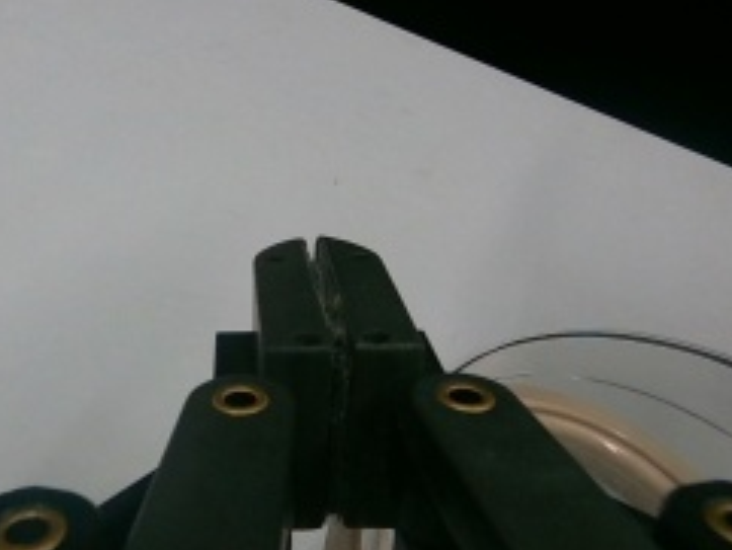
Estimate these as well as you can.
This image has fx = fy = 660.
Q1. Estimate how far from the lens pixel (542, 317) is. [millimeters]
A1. 312 mm

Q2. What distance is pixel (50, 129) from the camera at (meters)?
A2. 0.293 m

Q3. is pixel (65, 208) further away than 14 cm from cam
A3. yep

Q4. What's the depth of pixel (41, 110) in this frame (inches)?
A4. 11.8 in

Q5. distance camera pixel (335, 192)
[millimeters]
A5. 330 mm

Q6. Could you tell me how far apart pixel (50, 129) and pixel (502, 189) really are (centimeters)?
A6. 23.9 cm

